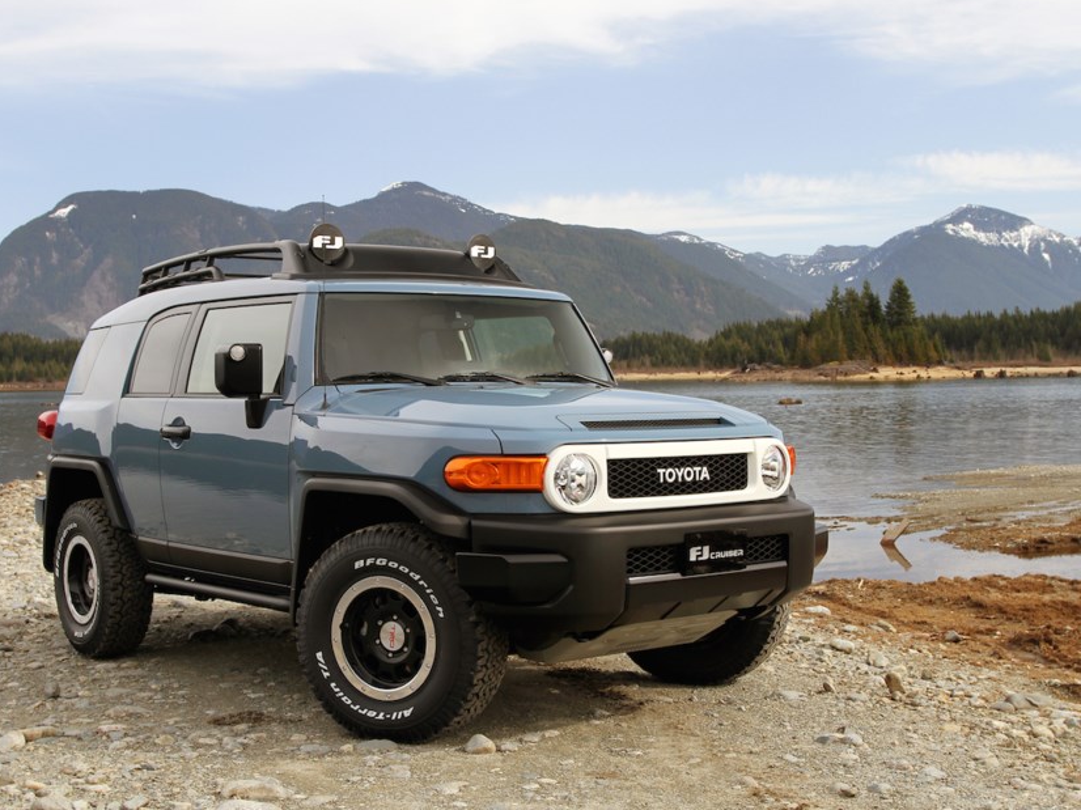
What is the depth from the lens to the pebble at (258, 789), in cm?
527.0
